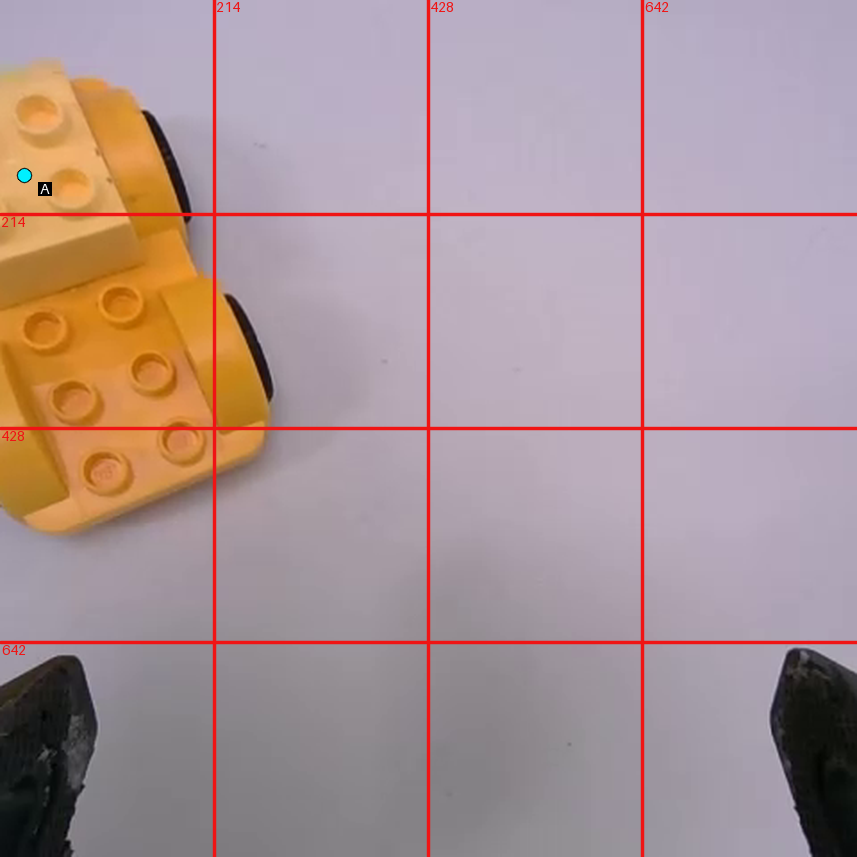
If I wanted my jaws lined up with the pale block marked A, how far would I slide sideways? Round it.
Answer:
8 centimetres left.
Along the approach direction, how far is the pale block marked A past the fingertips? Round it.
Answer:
7 centimetres.
